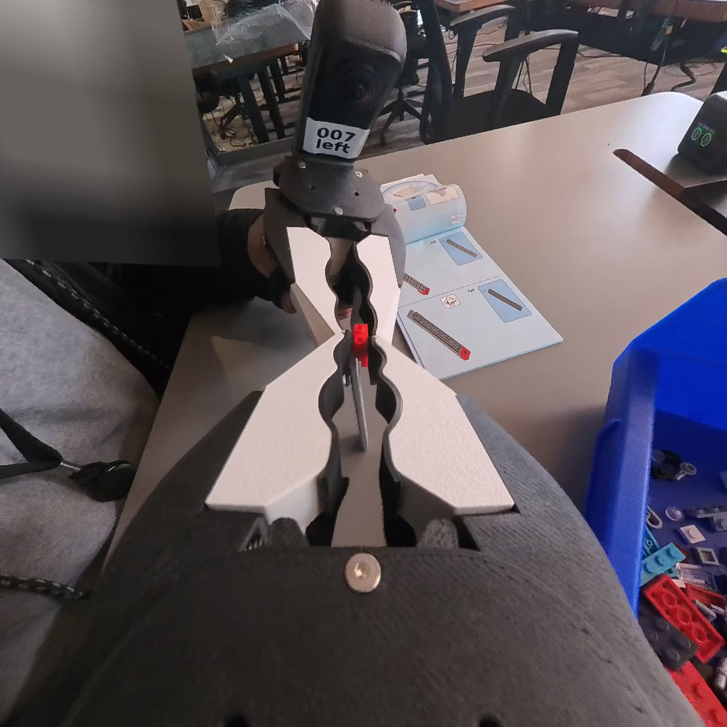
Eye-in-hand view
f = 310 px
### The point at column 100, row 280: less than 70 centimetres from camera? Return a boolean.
true

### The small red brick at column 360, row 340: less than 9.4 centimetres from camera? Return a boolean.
false

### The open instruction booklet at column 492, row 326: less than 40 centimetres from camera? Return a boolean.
true

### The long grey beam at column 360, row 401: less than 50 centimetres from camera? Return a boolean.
true

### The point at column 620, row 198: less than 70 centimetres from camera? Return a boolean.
true

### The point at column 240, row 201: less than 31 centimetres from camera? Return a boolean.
false

